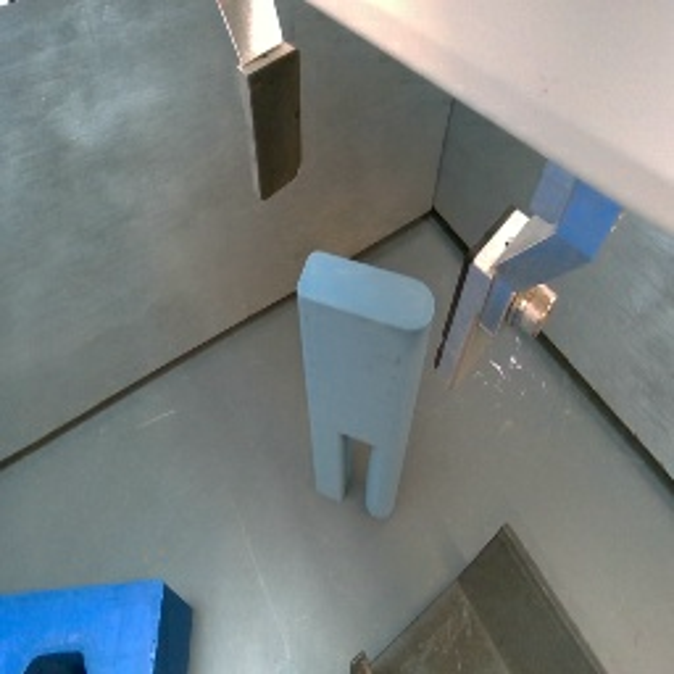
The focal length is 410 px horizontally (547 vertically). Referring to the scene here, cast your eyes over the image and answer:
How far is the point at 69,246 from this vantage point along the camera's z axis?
29.1 centimetres

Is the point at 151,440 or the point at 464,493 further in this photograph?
the point at 151,440

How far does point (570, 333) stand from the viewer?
1.010 ft

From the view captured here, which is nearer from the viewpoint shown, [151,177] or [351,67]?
[151,177]

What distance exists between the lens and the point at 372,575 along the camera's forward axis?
0.254 m

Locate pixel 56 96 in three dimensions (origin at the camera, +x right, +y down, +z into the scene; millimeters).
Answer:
(-187, -126, 281)

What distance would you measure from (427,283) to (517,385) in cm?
9.9

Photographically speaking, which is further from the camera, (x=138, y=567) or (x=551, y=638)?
(x=138, y=567)

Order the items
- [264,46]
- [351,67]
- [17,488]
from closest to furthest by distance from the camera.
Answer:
[264,46]
[17,488]
[351,67]

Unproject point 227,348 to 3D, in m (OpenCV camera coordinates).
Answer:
(-0.082, 0.005, 0.336)

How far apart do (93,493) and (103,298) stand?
4.11 inches

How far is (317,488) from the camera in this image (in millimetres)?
276

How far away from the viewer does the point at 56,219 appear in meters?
0.287

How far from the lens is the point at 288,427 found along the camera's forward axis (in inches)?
11.88

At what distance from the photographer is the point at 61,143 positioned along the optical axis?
28.4 centimetres

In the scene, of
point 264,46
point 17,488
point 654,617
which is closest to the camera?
point 264,46

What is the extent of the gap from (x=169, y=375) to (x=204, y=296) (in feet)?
0.178

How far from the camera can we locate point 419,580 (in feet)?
0.825

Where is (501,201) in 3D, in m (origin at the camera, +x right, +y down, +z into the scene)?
(0.147, -0.088, 0.349)

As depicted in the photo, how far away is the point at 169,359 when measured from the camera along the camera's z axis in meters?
0.323

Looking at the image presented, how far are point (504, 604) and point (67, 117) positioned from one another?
0.364 m

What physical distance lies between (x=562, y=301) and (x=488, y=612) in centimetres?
18.2

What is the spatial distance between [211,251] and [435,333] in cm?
18.6
